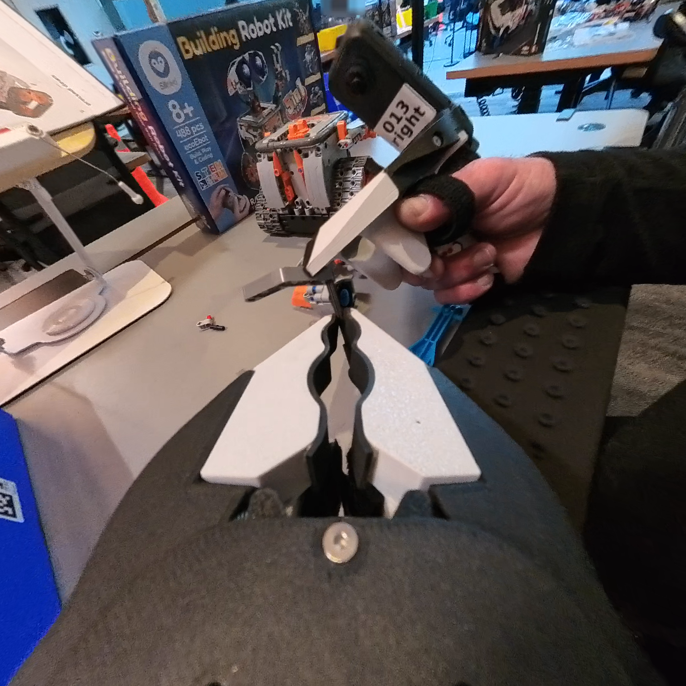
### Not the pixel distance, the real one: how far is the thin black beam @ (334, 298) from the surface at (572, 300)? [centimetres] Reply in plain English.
About 19.3 centimetres, straight-line.

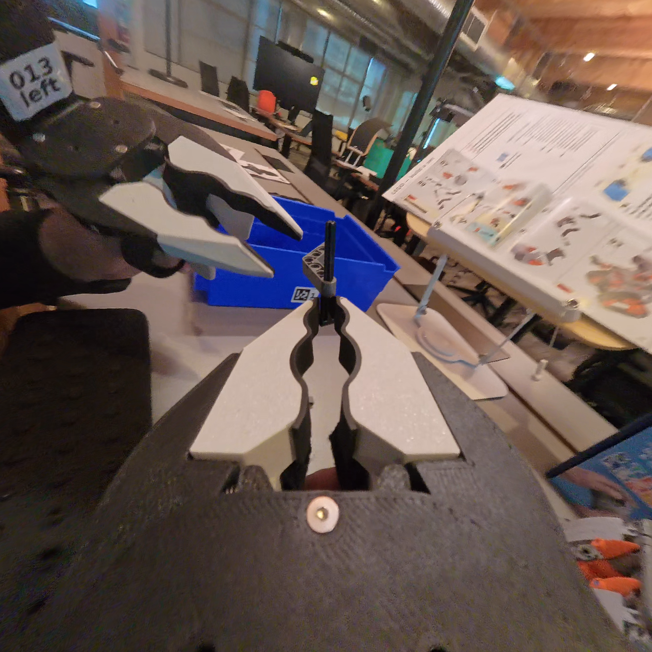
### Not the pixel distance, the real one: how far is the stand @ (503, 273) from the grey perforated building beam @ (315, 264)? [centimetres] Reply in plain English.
About 31.3 centimetres, straight-line.

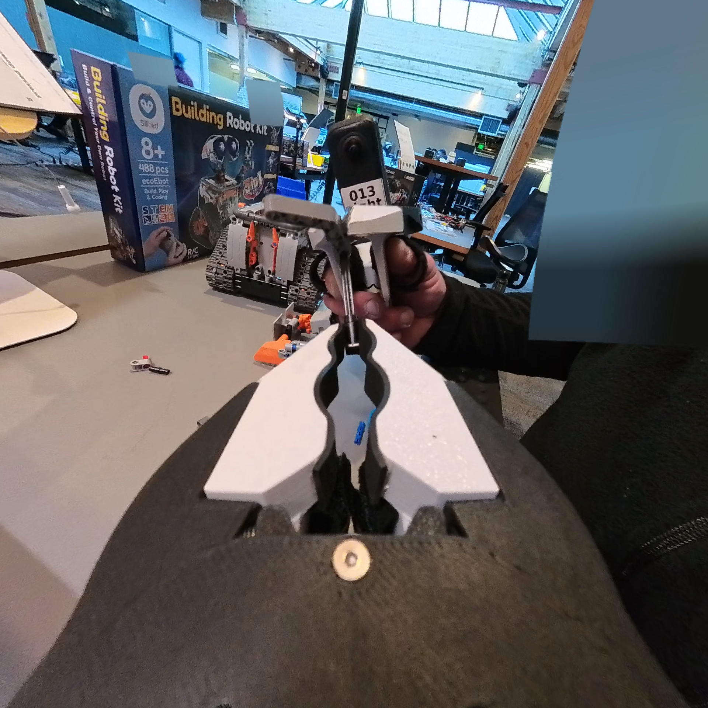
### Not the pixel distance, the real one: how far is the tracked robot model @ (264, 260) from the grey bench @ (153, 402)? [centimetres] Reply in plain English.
About 23.2 centimetres, straight-line.

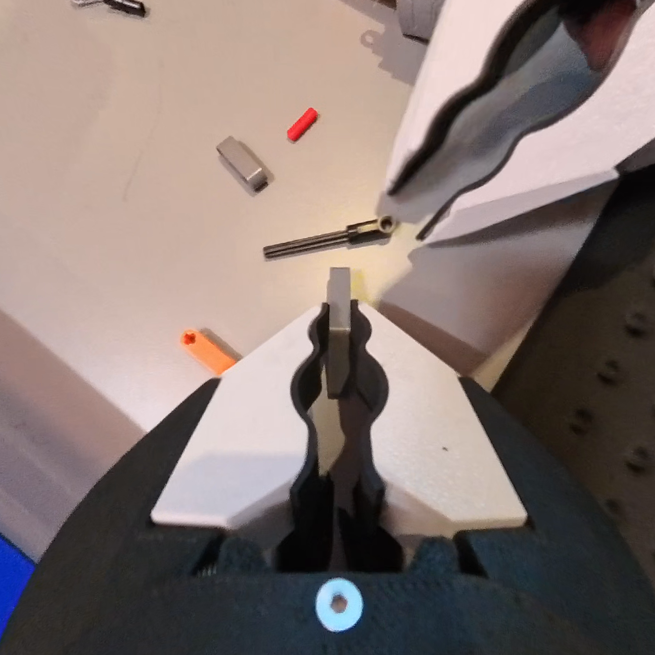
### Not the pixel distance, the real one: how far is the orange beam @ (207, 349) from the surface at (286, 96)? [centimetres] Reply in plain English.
About 11.6 centimetres, straight-line.

